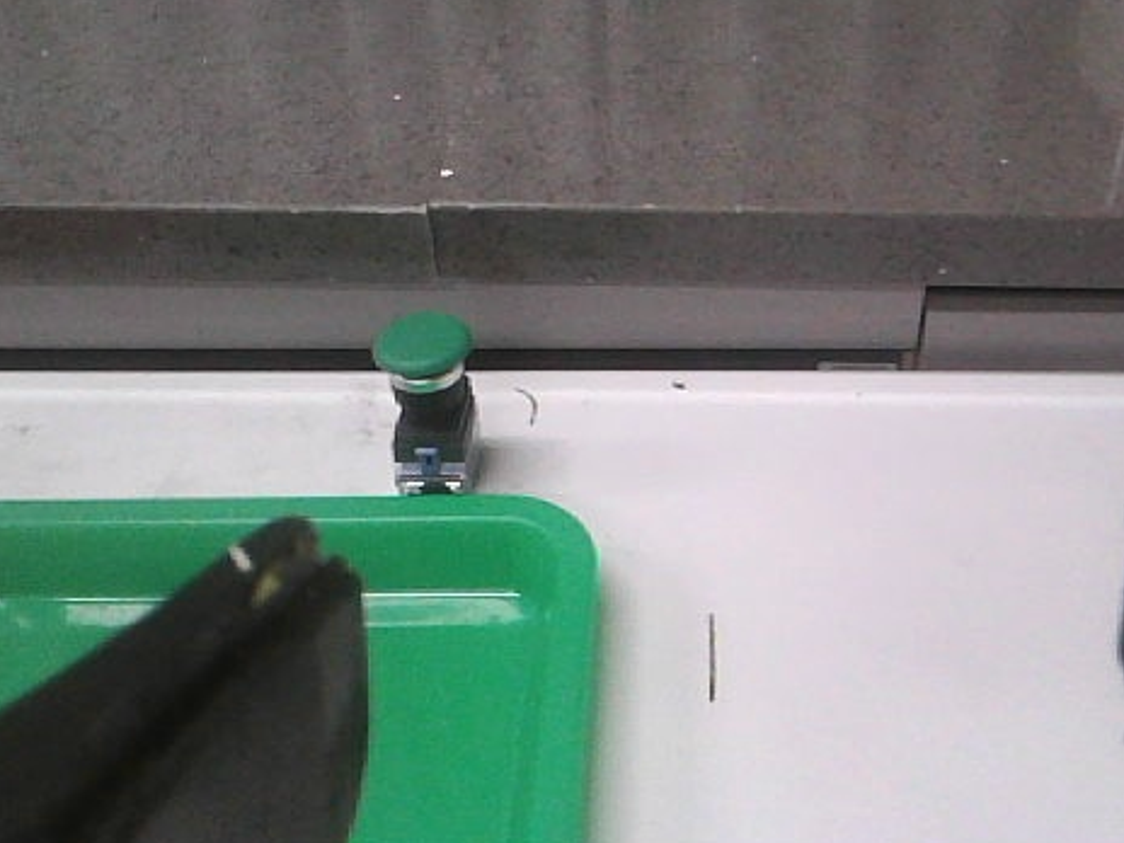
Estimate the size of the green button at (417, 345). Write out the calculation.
Actual span ~ 3.7 cm
Opposite edges: (374, 345), (471, 345)
Span in the image = 471 - 374 = 97 px
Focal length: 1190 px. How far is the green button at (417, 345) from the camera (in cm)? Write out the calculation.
Distance = focal length * actual span / span in the image = 1190 * 3.7 / 97 = 45.4 cm
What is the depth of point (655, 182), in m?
0.544
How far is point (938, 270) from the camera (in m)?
0.543
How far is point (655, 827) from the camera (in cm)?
38.4
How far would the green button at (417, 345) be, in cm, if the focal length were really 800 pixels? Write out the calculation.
Distance = focal length * actual span / span in the image = 800 * 3.7 / 97 = 30.5 cm
